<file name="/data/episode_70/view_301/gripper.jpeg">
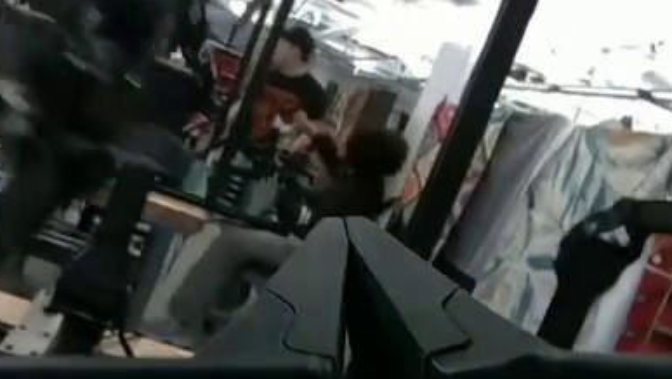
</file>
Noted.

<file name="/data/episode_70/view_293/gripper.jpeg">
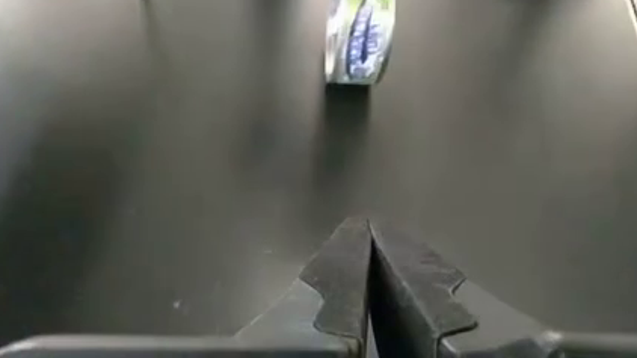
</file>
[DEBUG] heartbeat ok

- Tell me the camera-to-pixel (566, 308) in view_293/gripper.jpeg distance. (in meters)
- Approx. 0.29 m.
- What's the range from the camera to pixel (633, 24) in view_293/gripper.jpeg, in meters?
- Approx. 0.41 m.
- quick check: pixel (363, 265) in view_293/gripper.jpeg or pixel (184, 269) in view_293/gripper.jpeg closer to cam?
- Pixel (363, 265) in view_293/gripper.jpeg.
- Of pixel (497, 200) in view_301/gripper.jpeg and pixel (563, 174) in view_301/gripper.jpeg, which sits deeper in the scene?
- Pixel (497, 200) in view_301/gripper.jpeg.
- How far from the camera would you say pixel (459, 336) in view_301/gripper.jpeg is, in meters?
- Approx. 0.06 m.
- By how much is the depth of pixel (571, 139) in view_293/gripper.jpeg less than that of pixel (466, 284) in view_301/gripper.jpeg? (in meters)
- 3.45 m.
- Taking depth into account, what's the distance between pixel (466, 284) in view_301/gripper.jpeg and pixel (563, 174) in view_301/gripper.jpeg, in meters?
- Approx. 0.98 m.
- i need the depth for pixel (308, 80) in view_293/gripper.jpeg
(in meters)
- Approx. 0.36 m.
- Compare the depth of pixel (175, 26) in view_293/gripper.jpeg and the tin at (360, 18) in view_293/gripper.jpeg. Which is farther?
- Pixel (175, 26) in view_293/gripper.jpeg.
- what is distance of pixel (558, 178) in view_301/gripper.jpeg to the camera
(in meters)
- Approx. 3.32 m.
